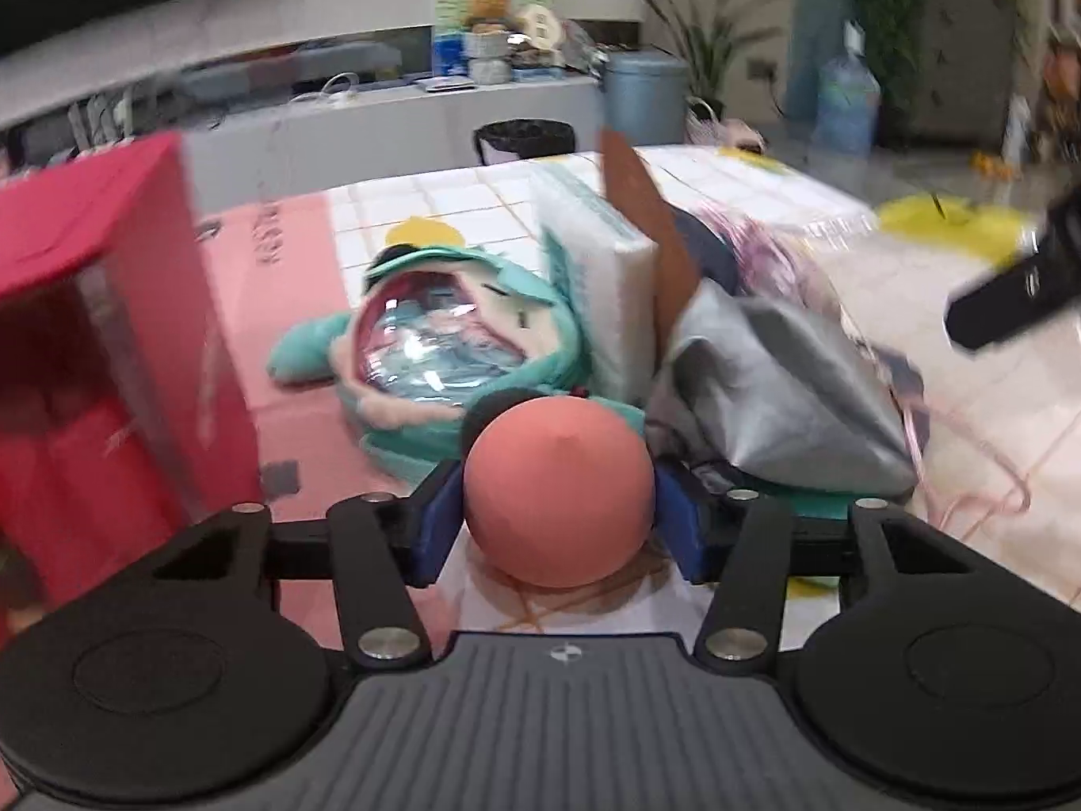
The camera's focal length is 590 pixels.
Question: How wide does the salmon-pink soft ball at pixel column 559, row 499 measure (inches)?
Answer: 1.7 in or so.

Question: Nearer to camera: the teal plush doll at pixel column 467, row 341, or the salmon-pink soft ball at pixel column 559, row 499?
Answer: The salmon-pink soft ball is in front.

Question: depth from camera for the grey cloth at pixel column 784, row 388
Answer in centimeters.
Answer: 13.6 cm, roughly.

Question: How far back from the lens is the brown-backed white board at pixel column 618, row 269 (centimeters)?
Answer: The brown-backed white board at pixel column 618, row 269 sits about 17.5 cm away.

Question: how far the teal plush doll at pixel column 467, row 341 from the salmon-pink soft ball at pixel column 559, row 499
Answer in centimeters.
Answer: About 10.5 cm apart.

